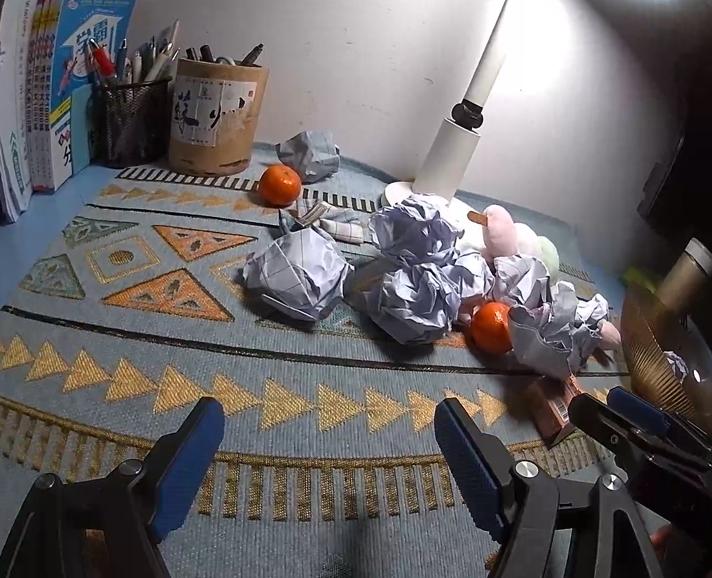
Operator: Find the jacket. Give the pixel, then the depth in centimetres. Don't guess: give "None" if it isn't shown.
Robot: None
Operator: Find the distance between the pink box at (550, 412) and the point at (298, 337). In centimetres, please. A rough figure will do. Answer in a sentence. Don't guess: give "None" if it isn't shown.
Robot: From the pink box at (550, 412) to the point at (298, 337) it is 17 centimeters.
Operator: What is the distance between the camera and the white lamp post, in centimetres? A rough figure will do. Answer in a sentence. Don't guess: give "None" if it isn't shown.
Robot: The camera is separated from the white lamp post by 33 centimeters.
